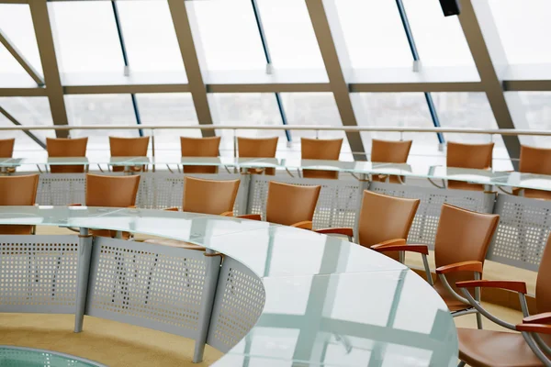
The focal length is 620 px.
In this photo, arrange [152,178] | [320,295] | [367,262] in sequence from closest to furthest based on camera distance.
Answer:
[320,295], [367,262], [152,178]

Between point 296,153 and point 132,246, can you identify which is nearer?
point 132,246

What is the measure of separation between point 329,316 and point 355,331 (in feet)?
0.53

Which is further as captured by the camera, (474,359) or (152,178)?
(152,178)

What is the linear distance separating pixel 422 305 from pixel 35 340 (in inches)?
120

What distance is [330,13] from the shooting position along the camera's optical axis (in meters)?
9.63

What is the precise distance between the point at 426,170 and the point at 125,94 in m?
7.73

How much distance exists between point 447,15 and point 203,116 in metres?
6.97

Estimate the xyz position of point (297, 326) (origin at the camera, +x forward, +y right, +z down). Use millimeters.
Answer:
(2311, 81, 535)

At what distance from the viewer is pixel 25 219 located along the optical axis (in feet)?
13.9

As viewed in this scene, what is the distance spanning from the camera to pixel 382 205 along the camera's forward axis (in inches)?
176

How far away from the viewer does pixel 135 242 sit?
4.24 meters

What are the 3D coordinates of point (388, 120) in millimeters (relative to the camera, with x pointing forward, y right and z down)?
(11016, 2025, -1123)

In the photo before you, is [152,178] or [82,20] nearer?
[152,178]

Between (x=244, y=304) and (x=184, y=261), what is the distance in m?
0.71

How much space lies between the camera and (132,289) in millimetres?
4266

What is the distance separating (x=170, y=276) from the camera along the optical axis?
4.12 metres

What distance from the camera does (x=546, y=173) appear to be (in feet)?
20.6

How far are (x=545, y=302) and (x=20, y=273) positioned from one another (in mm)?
3447

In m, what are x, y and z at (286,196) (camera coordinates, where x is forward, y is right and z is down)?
(5.05, 0.09, 0.11)

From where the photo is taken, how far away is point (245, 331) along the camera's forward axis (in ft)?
11.5

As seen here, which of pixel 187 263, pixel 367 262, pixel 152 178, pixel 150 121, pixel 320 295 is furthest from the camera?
pixel 150 121

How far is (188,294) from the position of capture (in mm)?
4020
